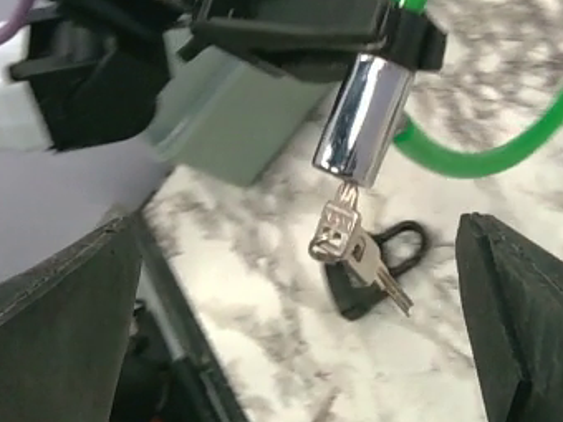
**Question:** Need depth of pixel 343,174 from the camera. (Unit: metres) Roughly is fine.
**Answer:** 0.21

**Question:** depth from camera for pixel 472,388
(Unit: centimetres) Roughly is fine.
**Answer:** 44

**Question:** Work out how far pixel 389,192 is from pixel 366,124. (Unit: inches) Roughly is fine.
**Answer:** 14

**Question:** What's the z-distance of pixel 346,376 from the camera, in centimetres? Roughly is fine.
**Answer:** 51

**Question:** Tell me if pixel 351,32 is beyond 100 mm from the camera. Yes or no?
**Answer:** Yes

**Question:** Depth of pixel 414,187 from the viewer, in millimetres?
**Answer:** 535

